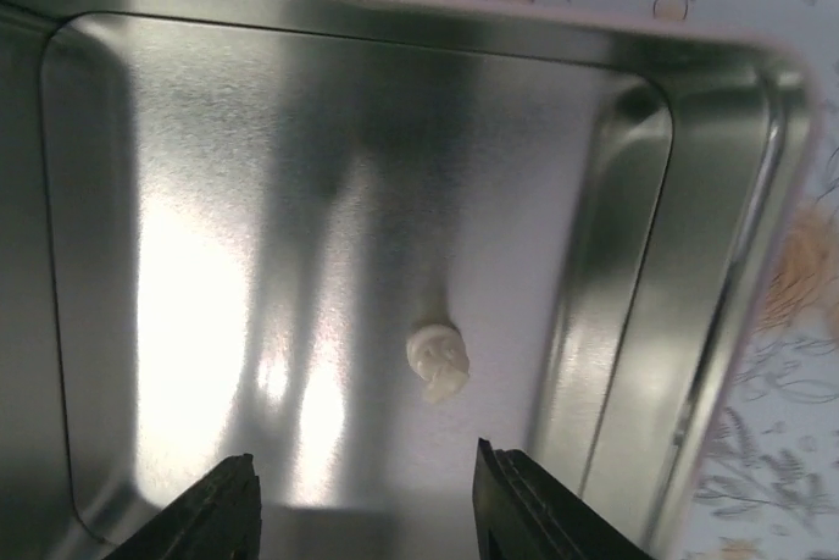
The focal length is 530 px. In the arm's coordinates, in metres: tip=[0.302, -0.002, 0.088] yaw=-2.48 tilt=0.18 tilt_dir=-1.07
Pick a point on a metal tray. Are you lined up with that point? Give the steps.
Metal tray: at (227, 186)
Going straight down, the gripper lands at: (374, 339)
Gap right in the image ≈ -0.043 m
Gap up in the image ≈ 0.050 m
Image right, in the arm's axes = (cos(yaw), sin(yaw)) = (cos(-2.48), sin(-2.48)) = (-0.789, -0.614)
Image up, in the arm's axes = (-sin(yaw), cos(yaw)) = (0.614, -0.789)
Move = gap right × image right + gap up × image up = -0.043 × (-0.789, -0.614) + 0.050 × (0.614, -0.789) = (0.065, -0.013) m
New position = tip + move = (0.302, -0.002) + (0.065, -0.013) = (0.367, -0.015) m
Distance to move = √(0.065² + (-0.013)²) = 0.066 m
Lined up (within 0.02 m)? 0.066 ≥ 0.02, so no
